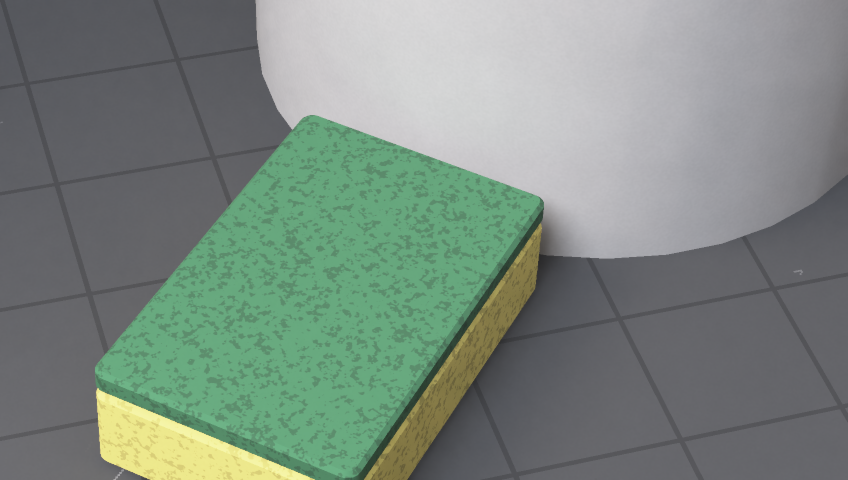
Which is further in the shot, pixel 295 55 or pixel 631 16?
pixel 295 55

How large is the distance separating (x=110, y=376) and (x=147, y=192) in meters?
0.092

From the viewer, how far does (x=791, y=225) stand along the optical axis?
59.2 cm

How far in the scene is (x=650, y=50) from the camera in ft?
1.755

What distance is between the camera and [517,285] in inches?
21.80

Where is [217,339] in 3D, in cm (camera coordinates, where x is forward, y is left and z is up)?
(51.6, 4.3, -2.1)

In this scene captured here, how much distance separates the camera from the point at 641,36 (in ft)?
1.744

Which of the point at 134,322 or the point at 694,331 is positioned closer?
the point at 134,322

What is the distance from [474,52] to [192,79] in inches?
4.14

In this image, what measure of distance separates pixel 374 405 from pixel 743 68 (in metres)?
0.116

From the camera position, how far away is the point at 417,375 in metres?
0.511

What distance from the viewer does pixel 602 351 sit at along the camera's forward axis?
21.99 inches

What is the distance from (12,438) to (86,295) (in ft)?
0.151

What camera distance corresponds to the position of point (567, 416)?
0.544 metres

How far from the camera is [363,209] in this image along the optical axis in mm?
547

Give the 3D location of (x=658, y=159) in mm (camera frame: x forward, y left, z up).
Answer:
(559, -54, 18)

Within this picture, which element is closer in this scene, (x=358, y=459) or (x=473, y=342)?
(x=358, y=459)
